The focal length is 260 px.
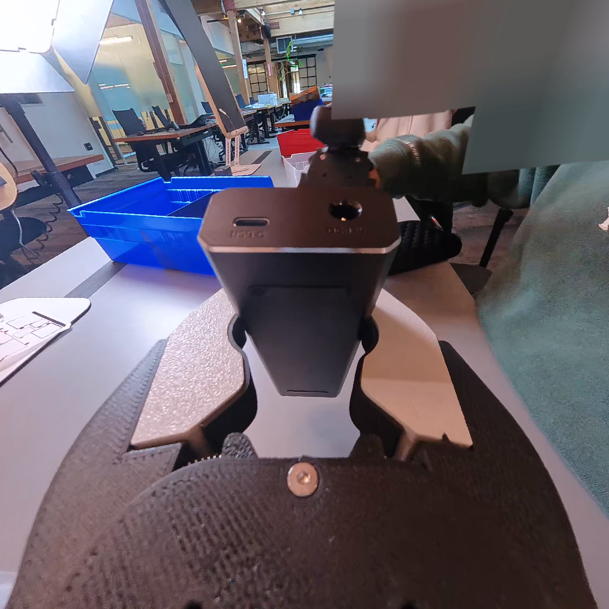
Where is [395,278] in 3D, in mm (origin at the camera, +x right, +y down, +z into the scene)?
(134, -39, 377)

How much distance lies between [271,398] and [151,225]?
319 mm

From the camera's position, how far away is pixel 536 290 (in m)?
0.22

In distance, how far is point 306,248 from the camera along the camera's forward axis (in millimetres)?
65

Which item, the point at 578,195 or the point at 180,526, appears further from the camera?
the point at 578,195

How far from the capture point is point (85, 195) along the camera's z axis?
12.984 feet

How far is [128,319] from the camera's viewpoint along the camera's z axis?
0.35 meters

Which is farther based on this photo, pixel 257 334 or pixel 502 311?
pixel 502 311

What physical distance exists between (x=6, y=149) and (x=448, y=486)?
603.5cm

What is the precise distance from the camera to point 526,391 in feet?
0.68

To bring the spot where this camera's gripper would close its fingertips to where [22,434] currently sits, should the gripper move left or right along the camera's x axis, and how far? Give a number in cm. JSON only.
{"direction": "left", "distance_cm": 25.8}

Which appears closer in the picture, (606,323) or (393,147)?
(606,323)

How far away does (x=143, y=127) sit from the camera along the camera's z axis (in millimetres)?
3232

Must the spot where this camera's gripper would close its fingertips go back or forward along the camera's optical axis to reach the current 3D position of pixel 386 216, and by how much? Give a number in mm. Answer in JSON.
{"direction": "back", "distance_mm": 76}

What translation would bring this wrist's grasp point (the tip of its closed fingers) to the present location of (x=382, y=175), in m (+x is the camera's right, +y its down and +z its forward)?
(0.112, -0.175, 0.221)

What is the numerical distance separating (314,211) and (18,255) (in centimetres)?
300.5

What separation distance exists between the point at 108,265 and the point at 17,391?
27.6 cm

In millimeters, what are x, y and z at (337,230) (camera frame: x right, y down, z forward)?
(9, -19, 66)

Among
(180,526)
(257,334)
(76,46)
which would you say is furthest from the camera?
(76,46)

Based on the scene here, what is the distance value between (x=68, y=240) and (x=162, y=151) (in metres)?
1.93

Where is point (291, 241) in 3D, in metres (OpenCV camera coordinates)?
(-0.003, -0.016, 0.065)

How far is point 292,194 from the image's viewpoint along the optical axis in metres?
0.07

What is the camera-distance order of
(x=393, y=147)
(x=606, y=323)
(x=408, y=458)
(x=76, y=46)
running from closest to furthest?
(x=408, y=458), (x=606, y=323), (x=393, y=147), (x=76, y=46)

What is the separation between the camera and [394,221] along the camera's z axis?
0.07 meters

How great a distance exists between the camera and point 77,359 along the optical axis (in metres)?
0.30

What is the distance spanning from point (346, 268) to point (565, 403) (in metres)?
0.22

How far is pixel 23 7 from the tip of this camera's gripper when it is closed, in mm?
776
